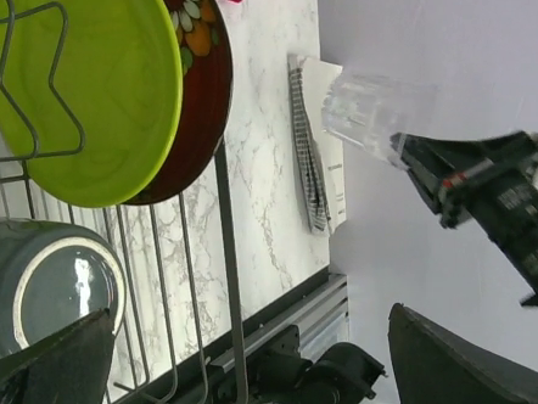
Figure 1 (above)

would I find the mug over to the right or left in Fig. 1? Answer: left
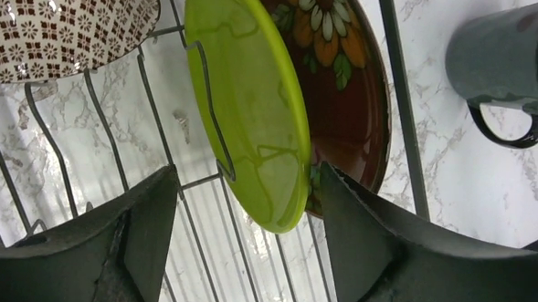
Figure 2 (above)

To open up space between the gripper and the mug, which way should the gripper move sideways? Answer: left
